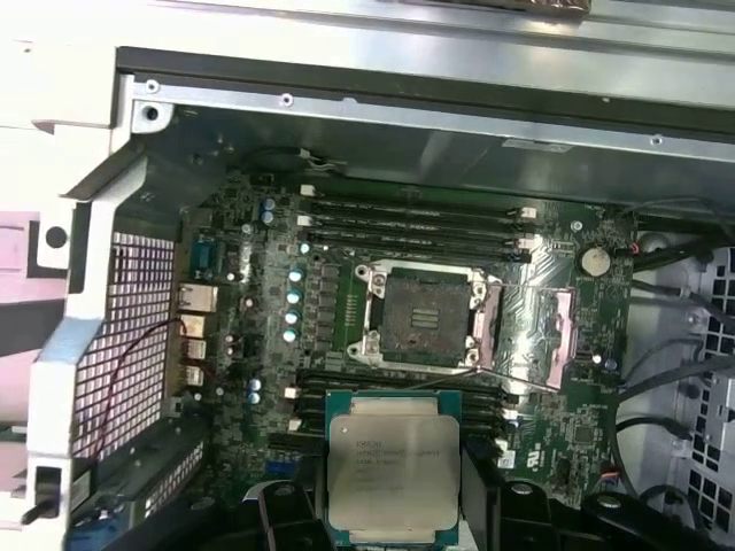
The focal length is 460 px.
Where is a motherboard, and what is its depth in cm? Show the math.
Pixel: (356, 286)
Endpoints: (185, 334), (622, 351)
Span in pixels = sqrt((622 - 185)^2 + (351 - 334)^2) = 437 px
Real span ≈ 30.2 cm
Depth = focal length * real span / span in pixels = 460 * 30.2 / 437 = 31.8 cm
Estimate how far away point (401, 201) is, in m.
0.318
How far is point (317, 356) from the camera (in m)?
0.322
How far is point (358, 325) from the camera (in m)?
0.321
